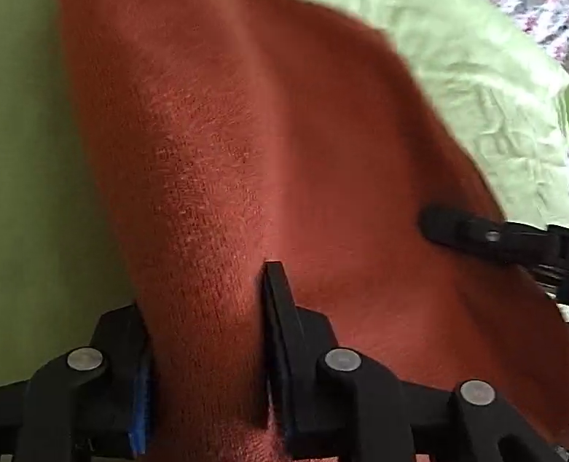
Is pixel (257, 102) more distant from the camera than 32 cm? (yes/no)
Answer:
No
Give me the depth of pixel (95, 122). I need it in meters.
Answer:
Approximately 0.108 m
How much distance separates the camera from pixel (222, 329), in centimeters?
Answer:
Approximately 9.5 cm
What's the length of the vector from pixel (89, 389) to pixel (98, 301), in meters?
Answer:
Approximately 0.069 m
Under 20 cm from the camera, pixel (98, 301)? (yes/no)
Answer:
Yes
